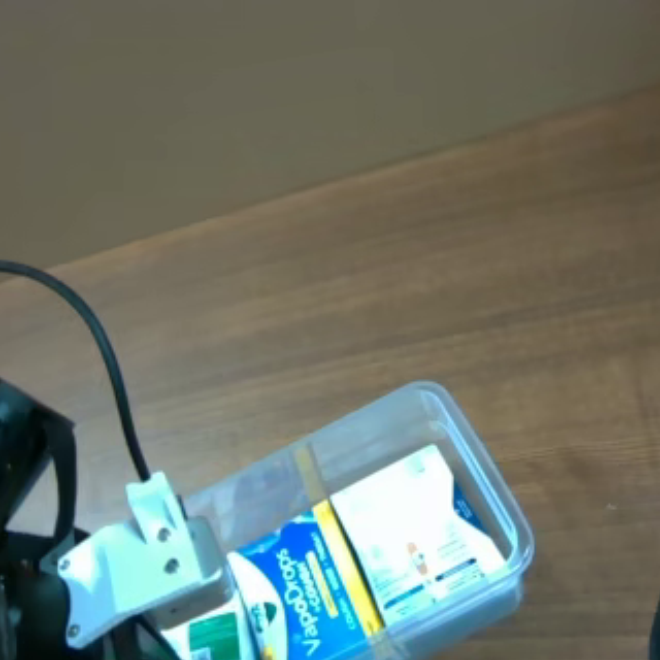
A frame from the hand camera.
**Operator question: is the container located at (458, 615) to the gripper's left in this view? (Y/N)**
N

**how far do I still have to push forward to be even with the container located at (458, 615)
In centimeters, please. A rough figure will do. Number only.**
22

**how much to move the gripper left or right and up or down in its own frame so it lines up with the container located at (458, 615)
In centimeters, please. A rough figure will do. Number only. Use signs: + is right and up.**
(6, -22)

